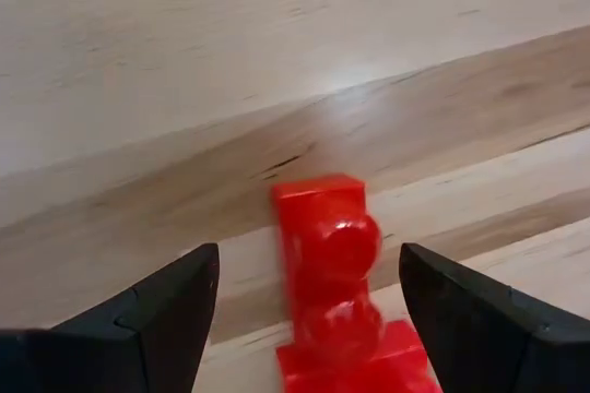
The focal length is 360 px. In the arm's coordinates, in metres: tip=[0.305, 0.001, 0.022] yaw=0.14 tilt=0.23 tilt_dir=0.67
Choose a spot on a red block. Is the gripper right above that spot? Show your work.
Red block: at (334, 285)
Spot straight below the gripper: (308, 253)
Error right in the image ~ 0.010 m
Error up in the image ~ -0.014 m
Image right, in the arm's axes = (cos(yaw), sin(yaw)) = (cos(0.14), sin(0.14)) = (0.990, 0.140)
Image up, in the arm's axes = (-sin(yaw), cos(yaw)) = (-0.140, 0.990)
Move = error right * image right + error up * image up = 0.010 * (0.990, 0.140) + (-0.014) * (-0.140, 0.990) = (0.012, -0.012) m
Target = tip + move = (0.305, 0.001) + (0.012, -0.012) = (0.317, -0.011) m
Distance to move = sqrt(0.012**2 + (-0.012)**2) = 0.017 m
Lined up (within 0.02 m)? 0.017 < 0.02, so yes
